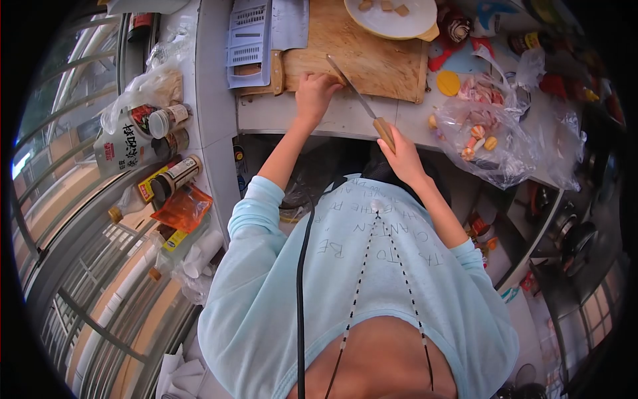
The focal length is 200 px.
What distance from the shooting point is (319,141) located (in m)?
0.98

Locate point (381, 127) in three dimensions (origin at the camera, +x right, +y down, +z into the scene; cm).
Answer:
(10.9, -14.4, 35.0)

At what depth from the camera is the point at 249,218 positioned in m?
0.28

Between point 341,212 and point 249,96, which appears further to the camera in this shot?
point 249,96

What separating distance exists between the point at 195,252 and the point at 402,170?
51.3 centimetres

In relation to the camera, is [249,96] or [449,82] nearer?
[449,82]

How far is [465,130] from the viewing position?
0.42 meters

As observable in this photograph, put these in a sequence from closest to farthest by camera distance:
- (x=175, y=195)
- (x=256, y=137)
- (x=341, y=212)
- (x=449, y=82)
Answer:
(x=341, y=212)
(x=449, y=82)
(x=175, y=195)
(x=256, y=137)

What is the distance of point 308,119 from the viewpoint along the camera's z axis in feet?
1.21

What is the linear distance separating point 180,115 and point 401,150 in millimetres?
449

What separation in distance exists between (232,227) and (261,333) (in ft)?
0.58

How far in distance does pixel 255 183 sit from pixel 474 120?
530 millimetres

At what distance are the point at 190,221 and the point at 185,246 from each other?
6.7 cm

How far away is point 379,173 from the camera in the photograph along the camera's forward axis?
0.43 m

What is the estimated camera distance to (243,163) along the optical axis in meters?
0.81

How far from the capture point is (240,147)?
607 millimetres

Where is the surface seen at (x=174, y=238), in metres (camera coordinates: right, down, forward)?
(-0.360, 0.081, 0.393)

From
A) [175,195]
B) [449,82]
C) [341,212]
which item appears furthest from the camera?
[175,195]

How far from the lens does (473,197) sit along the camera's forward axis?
3.802 feet

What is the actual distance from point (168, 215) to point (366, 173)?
1.681 ft

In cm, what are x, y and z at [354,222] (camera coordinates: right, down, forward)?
(4.6, 2.6, 29.8)

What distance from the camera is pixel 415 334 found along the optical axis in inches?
6.48
